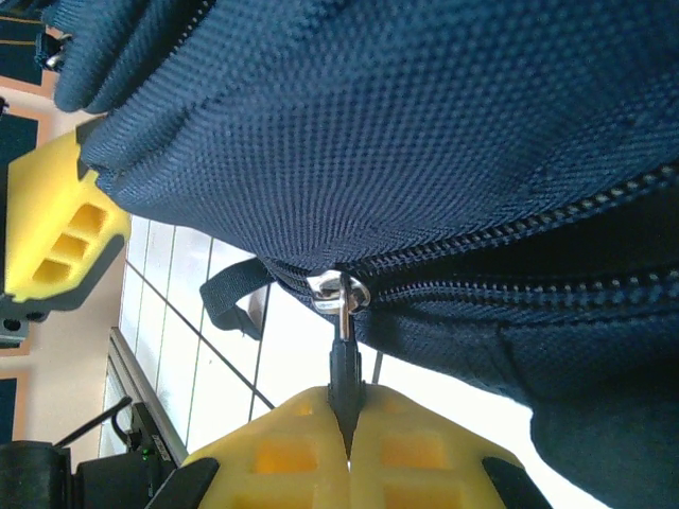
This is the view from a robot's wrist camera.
Out of the silver slider at x=337, y=292 and point x=117, y=478, the one further from the camera is point x=117, y=478.
Measured in 3D, the distance from point x=117, y=478 to the silver slider at x=337, y=292 is 37.0 centimeters.
Along the camera's viewing axis, point x=309, y=492 is 5.6 centimeters out.
Looking through the camera, point x=24, y=147 is about 52.5 centimeters away.
Of point x=373, y=381 and point x=361, y=464, the camera is closer to point x=361, y=464.
As the crow flies, point x=309, y=492 to point x=373, y=381 is 12.2 centimeters.
